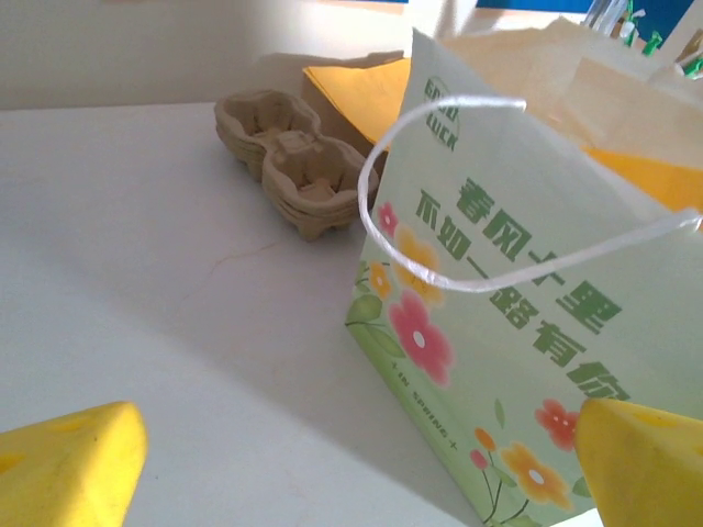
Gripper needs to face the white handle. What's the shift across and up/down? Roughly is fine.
Go 0.10 m right and 0.03 m up.
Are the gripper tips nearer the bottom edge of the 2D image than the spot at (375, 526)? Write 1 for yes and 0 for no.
0.
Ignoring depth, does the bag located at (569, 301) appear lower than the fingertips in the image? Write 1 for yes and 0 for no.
0.
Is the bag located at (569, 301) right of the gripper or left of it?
Right, I think.
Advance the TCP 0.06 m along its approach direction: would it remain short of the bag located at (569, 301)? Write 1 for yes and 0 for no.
1
